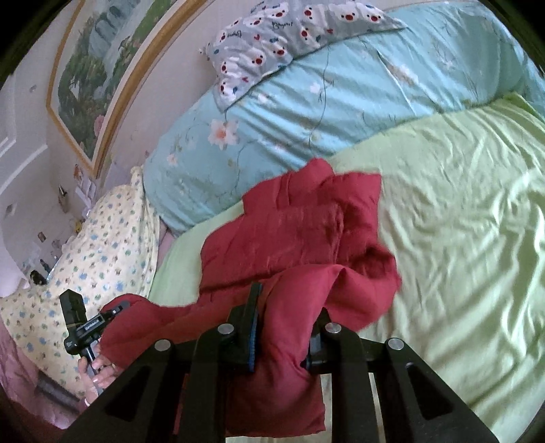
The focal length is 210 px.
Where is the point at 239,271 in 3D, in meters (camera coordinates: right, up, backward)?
(-0.073, -0.076, -0.407)

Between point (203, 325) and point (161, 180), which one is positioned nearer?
point (203, 325)

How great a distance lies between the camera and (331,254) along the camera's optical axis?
0.314 m

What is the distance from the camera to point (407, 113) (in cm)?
39.7

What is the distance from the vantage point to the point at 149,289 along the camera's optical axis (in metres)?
0.738

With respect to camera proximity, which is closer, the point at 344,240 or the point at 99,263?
the point at 344,240

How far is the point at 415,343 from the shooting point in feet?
0.561

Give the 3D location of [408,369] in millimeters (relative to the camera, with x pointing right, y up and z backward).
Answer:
(49, -51, -54)

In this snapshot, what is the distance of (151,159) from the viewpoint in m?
0.761

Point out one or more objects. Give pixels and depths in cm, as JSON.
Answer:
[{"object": "jacket", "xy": [300, 232], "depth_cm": 37.3}]

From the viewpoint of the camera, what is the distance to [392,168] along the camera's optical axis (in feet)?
1.264

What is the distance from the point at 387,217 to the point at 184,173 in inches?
26.21

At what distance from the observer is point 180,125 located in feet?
1.984

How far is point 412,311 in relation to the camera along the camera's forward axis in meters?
0.203

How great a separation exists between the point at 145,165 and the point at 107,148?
622mm

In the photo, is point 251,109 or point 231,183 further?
point 231,183

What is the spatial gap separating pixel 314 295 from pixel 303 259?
0.810 feet

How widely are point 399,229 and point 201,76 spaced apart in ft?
2.767
